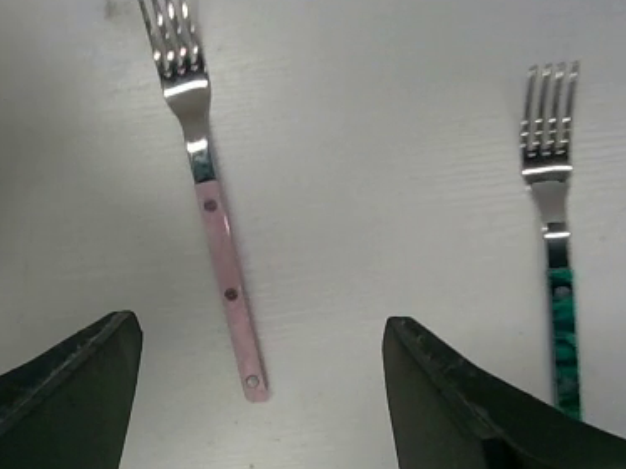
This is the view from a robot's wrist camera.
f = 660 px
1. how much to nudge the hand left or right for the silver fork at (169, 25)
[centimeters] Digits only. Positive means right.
-5.4
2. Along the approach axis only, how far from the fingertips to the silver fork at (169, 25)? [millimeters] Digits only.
217
